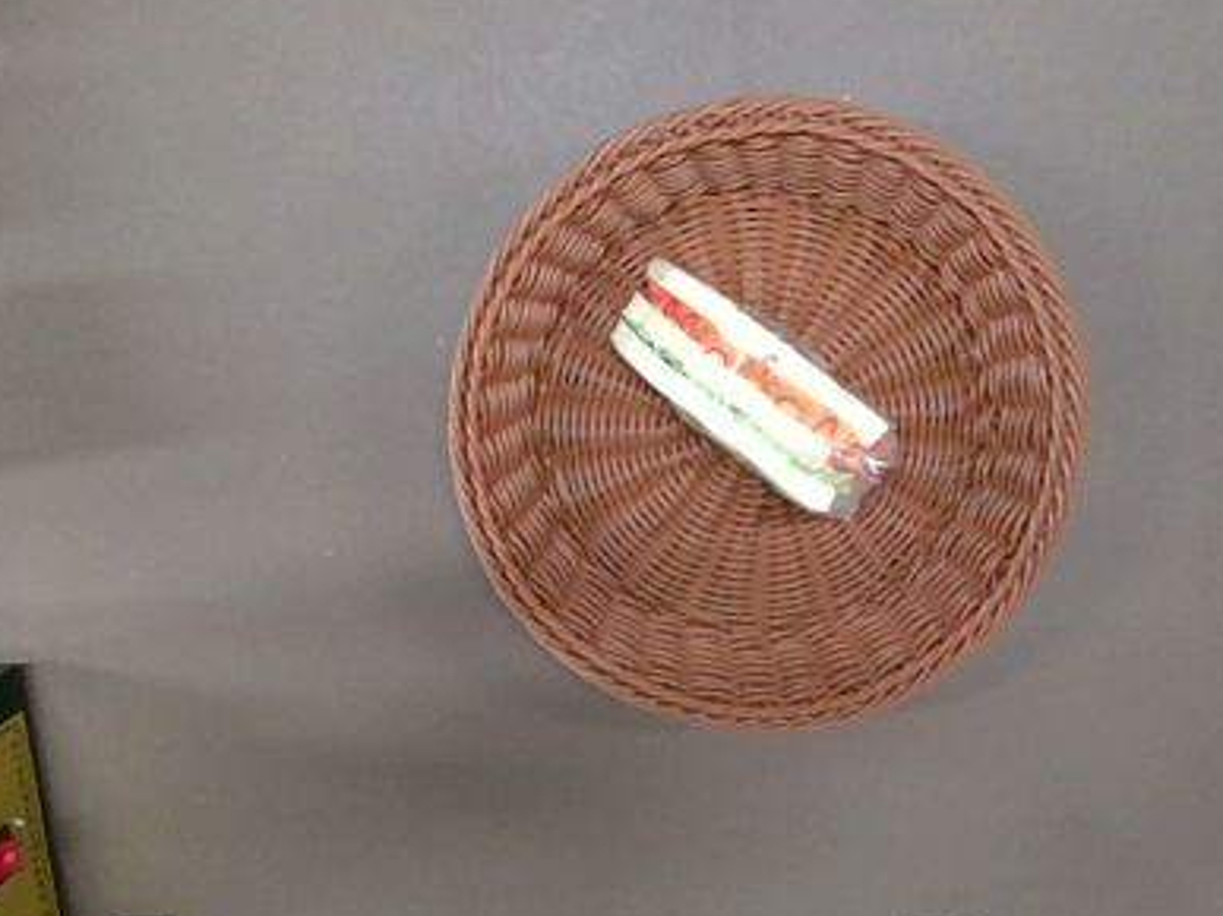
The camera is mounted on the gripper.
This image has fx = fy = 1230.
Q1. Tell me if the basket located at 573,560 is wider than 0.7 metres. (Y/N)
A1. N

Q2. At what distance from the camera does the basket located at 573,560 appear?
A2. Roughly 0.613 metres from the viewpoint.

